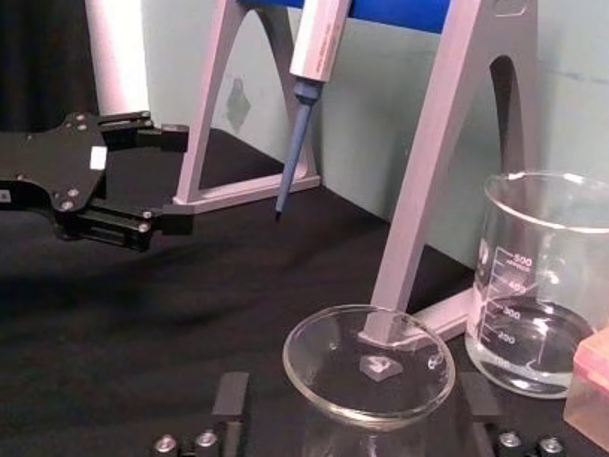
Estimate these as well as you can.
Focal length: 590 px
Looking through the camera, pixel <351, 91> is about 23.3 inches away.
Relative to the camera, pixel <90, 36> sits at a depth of 39.5 inches.
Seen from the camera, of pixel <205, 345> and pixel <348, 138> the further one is pixel <348, 138>.
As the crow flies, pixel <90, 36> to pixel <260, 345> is 31.6 inches.
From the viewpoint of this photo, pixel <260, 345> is 15.8 inches away.
